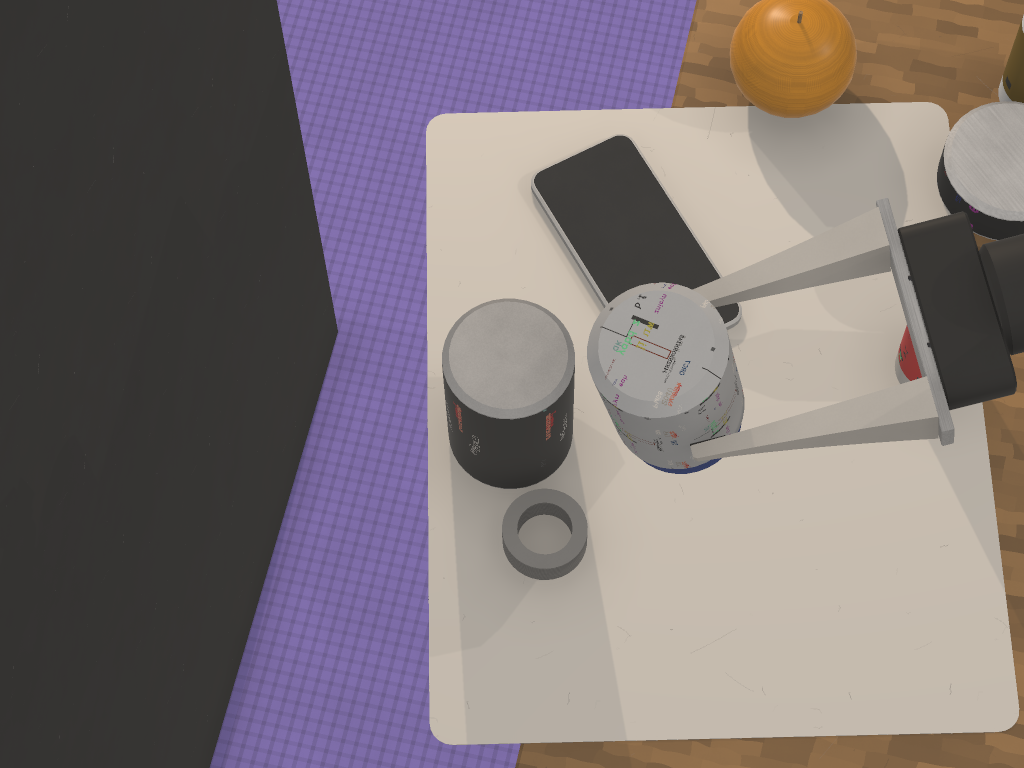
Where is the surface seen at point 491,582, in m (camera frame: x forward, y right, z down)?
(1.298, -0.012, 0.115)

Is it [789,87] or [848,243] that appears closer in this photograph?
[848,243]

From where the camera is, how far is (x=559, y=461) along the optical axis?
1.32 meters

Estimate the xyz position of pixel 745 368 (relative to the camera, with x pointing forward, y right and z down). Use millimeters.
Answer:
(1354, 141, -9)

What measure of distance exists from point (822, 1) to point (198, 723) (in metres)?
0.94

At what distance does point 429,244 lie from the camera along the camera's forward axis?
1.39 metres

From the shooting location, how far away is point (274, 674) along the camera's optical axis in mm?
2116

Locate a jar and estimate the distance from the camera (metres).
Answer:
(666,374), 1.001 metres

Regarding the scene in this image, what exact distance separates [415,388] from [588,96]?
0.39 metres

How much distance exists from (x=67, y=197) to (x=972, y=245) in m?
0.56

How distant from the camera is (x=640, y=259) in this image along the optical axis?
137.7 centimetres

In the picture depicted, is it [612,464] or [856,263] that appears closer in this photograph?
[856,263]

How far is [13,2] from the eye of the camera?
1181 millimetres

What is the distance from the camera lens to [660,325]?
100.8cm

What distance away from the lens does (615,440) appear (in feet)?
4.38

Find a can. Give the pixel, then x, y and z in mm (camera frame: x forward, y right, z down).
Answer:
(509, 392), at (1228, -1, 5)

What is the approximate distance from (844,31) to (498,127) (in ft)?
0.74

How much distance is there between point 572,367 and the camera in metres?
1.24

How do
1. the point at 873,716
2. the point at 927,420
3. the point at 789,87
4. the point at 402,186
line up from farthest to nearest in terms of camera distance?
the point at 402,186
the point at 789,87
the point at 873,716
the point at 927,420
